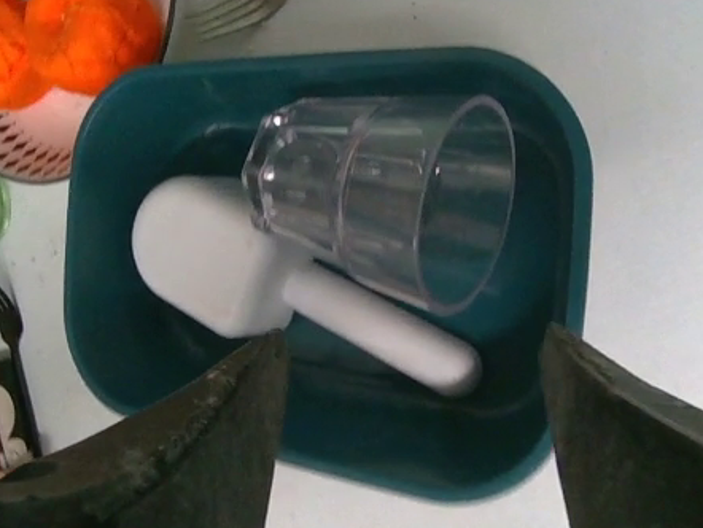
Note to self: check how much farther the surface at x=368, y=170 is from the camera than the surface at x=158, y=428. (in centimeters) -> 13.3 cm
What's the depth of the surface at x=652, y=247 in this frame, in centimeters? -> 24.4 cm
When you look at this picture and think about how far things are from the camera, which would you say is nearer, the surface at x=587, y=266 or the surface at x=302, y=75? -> the surface at x=587, y=266
